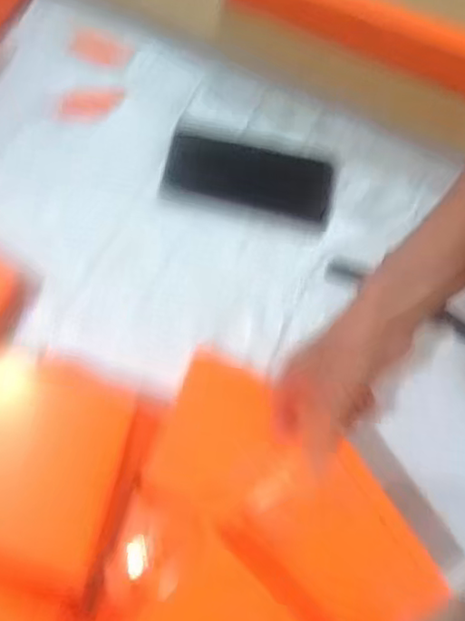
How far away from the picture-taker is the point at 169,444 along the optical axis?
51.1 cm

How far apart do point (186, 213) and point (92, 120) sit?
5.21 inches

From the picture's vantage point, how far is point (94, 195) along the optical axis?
0.554 meters

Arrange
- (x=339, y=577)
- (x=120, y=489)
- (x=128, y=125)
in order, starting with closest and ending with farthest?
(x=339, y=577) → (x=120, y=489) → (x=128, y=125)

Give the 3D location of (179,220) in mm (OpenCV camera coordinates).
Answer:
(-51, -87, 565)

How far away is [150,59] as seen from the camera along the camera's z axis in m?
0.568

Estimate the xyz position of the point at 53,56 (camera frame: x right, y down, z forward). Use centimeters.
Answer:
(-17.6, -24.9, 55.0)

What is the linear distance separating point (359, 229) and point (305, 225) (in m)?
0.051

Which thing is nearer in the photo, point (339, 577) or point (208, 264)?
point (339, 577)

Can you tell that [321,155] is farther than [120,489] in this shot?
Yes

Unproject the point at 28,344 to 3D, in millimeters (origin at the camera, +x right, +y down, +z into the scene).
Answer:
(-177, 27, 518)

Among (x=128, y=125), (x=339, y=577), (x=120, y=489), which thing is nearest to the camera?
(x=339, y=577)

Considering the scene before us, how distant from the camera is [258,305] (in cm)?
56.9

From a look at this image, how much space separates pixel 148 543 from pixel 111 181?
308mm

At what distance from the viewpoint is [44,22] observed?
54.2 centimetres

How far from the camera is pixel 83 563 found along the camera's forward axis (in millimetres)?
447

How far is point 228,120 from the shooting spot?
1.865 feet

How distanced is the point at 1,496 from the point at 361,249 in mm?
369

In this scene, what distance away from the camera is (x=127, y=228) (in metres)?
0.557

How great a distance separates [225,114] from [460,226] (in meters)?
0.289

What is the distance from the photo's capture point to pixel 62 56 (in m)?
0.552

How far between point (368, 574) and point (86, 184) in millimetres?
385

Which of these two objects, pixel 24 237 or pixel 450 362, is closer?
pixel 24 237
